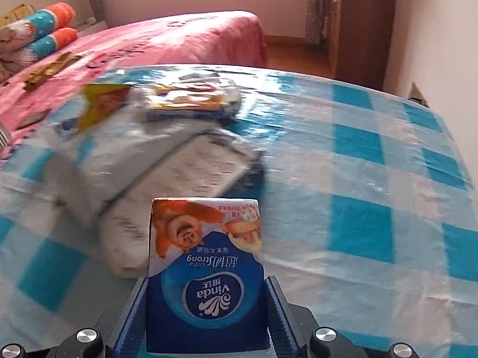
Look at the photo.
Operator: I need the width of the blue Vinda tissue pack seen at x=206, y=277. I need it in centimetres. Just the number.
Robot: 5.1
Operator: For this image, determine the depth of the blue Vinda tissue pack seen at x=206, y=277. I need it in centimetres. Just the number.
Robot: 11.3
